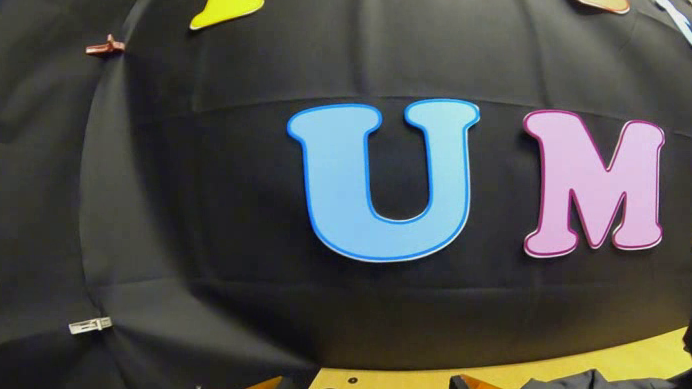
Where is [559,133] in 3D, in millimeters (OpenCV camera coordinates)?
(382, -143, 482)

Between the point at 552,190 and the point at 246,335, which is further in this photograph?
the point at 246,335

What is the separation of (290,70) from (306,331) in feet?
1.96

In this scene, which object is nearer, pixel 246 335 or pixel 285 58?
pixel 285 58

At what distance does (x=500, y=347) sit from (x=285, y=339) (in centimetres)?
47.7

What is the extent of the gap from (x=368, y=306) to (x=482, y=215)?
0.29 meters

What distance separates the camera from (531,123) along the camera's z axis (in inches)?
19.39

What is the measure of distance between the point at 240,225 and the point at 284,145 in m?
0.19

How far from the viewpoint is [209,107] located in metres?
0.57

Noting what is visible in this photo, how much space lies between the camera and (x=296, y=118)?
552 mm

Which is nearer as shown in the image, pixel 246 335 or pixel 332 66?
pixel 332 66

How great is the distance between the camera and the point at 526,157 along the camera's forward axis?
50.3cm

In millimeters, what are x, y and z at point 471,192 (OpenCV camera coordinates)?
(215, -8, 521)

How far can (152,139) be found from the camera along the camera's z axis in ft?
1.93

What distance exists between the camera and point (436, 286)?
0.55 meters

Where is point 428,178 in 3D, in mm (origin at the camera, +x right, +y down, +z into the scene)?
(139, -33, 531)

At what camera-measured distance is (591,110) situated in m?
0.47

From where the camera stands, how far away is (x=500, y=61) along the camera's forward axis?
0.51 metres

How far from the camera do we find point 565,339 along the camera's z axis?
516 millimetres

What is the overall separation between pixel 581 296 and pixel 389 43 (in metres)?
0.68

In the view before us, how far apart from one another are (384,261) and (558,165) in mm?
380
